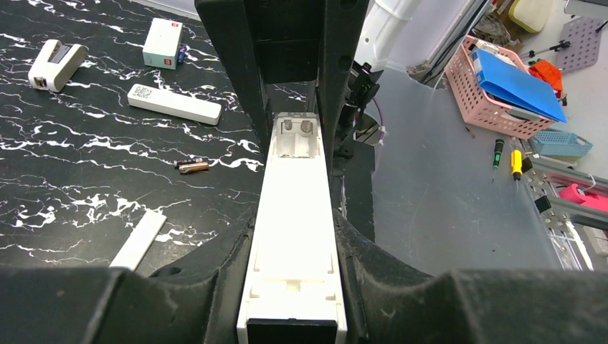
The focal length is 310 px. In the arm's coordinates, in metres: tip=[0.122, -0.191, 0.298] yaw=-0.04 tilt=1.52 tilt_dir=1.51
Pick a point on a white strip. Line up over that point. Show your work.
White strip: at (130, 257)
Going straight down, the gripper lands at: (293, 211)
Error right in the image: about -0.132 m
Error up in the image: about 0.072 m, ignoring height (the point only appears below the landing spot because of the viewpoint)
Image right, in the arm's axes = (cos(yaw), sin(yaw)) = (cos(-0.04), sin(-0.04)) = (0.999, -0.040)
Image up, in the arm's axes = (-sin(yaw), cos(yaw)) = (0.040, 0.999)
Move = error right * image right + error up * image up = -0.132 * (0.999, -0.040) + 0.072 * (0.040, 0.999) = (-0.129, 0.077) m
Goal = tip + move = (0.122, -0.191) + (-0.129, 0.077) = (-0.007, -0.114) m
Length of the move = sqrt((-0.129)^2 + 0.077^2) = 0.150 m
Lined up before moving (within 0.02 m)? 0.150 >= 0.02, so no
